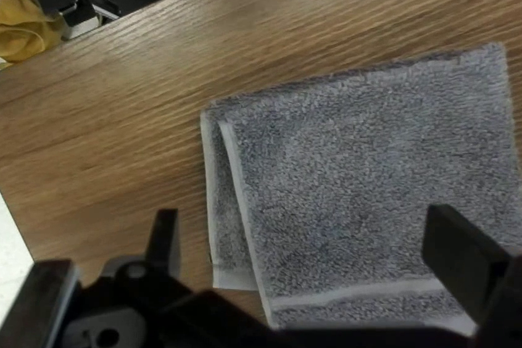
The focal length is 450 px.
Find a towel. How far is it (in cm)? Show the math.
Position in the image: (347, 147)
Edge pixels: (208, 221), (521, 175)
Size in the image = √((521 − 208)² + (221 − 175)²) = 316 px
Real size ≈ 21.1 cm
Depth = focal length × real size / size in the image = 450 × 21.1 / 316 = 30.0 cm
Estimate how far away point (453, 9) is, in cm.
28.6
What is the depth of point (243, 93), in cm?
30.4
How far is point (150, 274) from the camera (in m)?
0.11
